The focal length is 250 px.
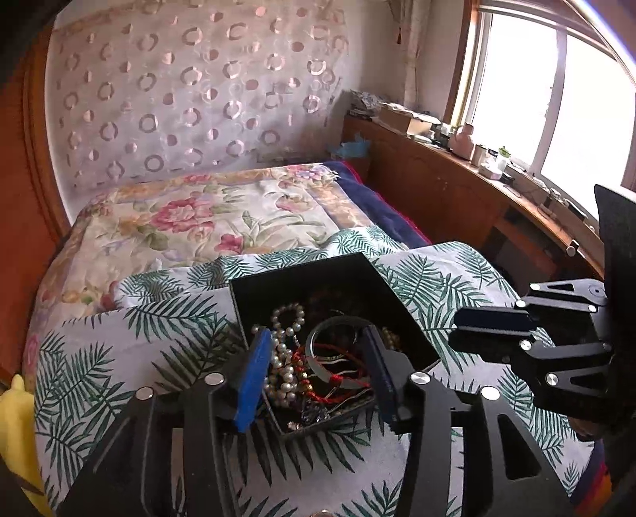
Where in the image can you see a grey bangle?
(332, 321)

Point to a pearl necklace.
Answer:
(284,346)

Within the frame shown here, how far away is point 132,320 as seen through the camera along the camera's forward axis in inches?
7.81

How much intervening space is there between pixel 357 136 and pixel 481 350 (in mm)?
1998

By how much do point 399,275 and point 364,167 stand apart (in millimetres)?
1620

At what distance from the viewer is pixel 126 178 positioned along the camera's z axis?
1319 millimetres

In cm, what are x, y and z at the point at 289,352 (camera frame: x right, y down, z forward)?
(-2.3, 6.7, 19.1)

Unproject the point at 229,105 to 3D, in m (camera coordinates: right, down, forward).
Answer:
(-0.630, -1.187, 1.381)

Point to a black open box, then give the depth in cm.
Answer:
(278,286), 20.9 cm

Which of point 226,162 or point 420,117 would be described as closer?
point 420,117

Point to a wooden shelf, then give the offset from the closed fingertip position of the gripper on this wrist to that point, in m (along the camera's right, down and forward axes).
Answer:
(456, 186), offset (0.778, -0.503, 1.022)

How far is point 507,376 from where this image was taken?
7.91 inches

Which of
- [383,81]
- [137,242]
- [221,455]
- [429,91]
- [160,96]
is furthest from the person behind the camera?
[383,81]

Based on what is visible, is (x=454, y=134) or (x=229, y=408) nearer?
(x=229, y=408)

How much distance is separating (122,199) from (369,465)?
1.236 m

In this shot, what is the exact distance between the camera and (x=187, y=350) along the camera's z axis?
19.1 cm

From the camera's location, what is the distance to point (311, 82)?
147.6 cm

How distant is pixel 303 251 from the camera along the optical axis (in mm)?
719

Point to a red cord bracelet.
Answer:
[318,358]

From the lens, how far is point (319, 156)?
1961mm

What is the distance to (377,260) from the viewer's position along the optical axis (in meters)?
0.313

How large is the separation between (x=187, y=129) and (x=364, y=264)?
179.2 cm

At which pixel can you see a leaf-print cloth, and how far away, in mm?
[119,350], 171 mm
